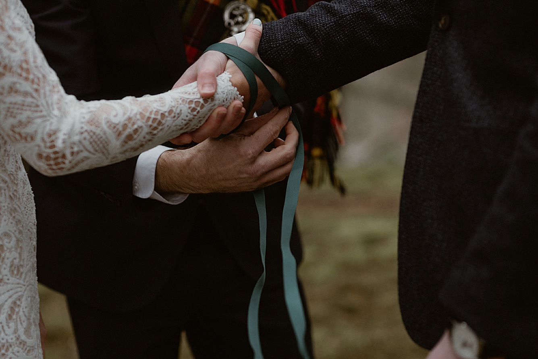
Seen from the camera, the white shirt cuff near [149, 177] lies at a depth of 107 centimeters.
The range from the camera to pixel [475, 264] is 76 centimeters.
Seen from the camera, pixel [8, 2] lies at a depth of 79 centimeters.
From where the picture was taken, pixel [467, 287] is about 76 centimeters away.
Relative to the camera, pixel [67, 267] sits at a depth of 116 centimeters.
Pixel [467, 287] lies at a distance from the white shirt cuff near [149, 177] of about 48 centimeters.
